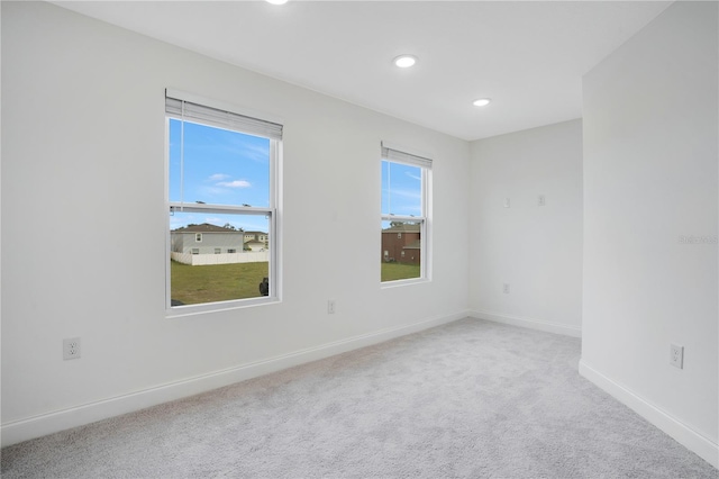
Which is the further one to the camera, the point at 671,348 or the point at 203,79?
the point at 203,79

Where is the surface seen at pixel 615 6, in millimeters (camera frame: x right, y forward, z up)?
(1429, 2029, 1303)

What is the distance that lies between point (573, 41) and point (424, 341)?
2888 millimetres

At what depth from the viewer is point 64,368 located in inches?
82.4

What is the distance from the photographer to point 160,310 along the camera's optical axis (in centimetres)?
243

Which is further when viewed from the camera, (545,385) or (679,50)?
(545,385)

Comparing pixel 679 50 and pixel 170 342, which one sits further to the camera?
pixel 170 342

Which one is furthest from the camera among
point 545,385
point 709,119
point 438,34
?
point 545,385

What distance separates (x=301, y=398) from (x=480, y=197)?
3.58 meters

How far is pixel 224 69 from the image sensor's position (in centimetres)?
270

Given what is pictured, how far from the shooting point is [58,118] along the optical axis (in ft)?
6.79

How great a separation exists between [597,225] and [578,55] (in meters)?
1.24

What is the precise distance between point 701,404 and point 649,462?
415 mm

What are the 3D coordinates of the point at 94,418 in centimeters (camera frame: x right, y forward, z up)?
(-158, 217, -107)

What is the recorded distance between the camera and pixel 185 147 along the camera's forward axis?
2.63 metres

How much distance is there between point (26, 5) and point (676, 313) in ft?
13.0

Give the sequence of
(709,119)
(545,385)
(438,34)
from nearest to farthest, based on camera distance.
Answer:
1. (709,119)
2. (438,34)
3. (545,385)

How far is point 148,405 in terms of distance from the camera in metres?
2.36

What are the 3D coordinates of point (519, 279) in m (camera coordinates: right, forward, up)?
(2.00, 4.54, -0.50)

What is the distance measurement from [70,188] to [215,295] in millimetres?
1156

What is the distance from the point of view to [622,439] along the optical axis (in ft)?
6.65

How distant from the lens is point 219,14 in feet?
7.00

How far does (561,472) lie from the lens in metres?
1.73
